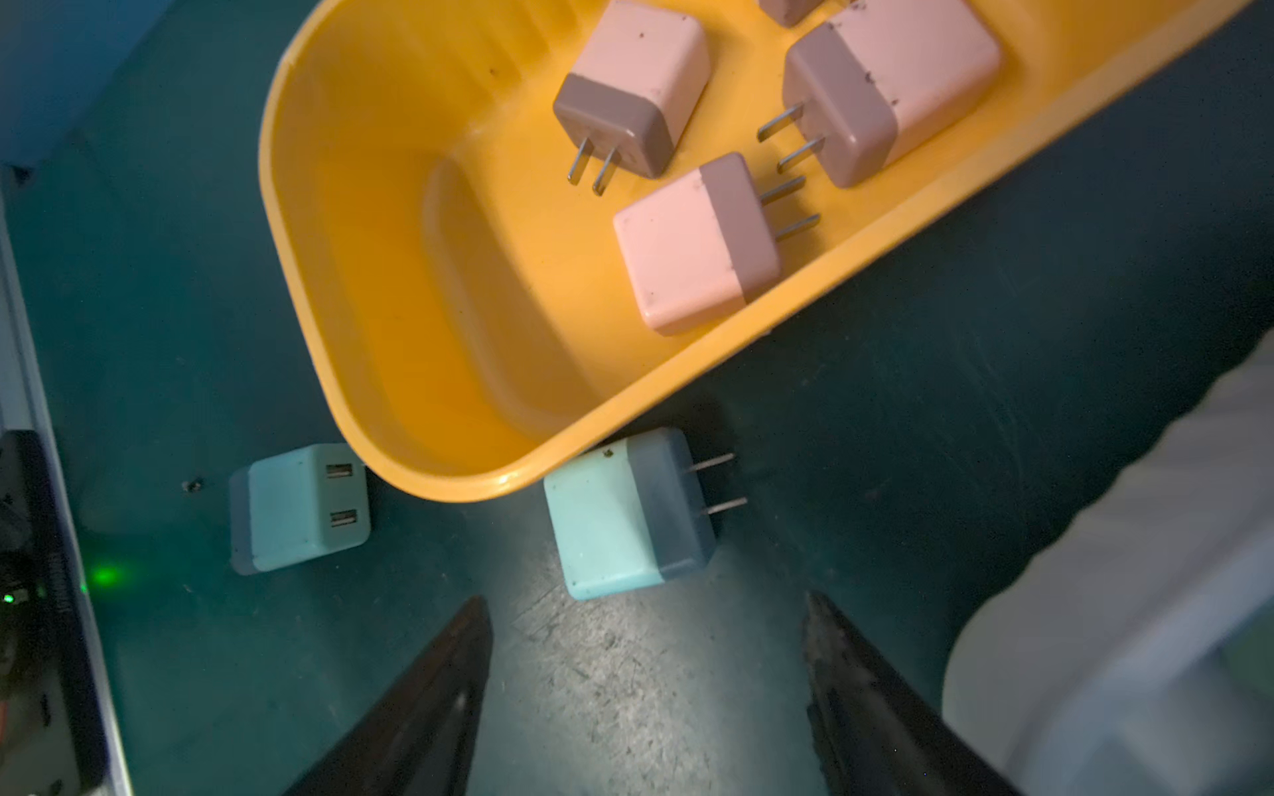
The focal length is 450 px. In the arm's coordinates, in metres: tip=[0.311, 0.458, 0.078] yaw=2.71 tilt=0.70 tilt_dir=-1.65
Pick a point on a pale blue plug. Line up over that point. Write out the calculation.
Pale blue plug: pixel (631, 513)
Spot straight below the gripper: (700, 575)
Gap right in the image ≈ -0.017 m
Gap up in the image ≈ 0.021 m
Image right, in the arm's axes = (cos(yaw), sin(yaw)) = (cos(2.71), sin(2.71)) = (-0.908, 0.418)
Image up, in the arm's axes = (-sin(yaw), cos(yaw)) = (-0.418, -0.908)
Move = gap right × image right + gap up × image up = -0.017 × (-0.908, 0.418) + 0.021 × (-0.418, -0.908) = (0.007, -0.026) m
Target = tip + move = (0.311, 0.458) + (0.007, -0.026) = (0.318, 0.432) m
Length of the move = √(0.007² + (-0.026)²) = 0.027 m
Lined up before moving (within 0.02 m)? 0.027 ≥ 0.02, so no
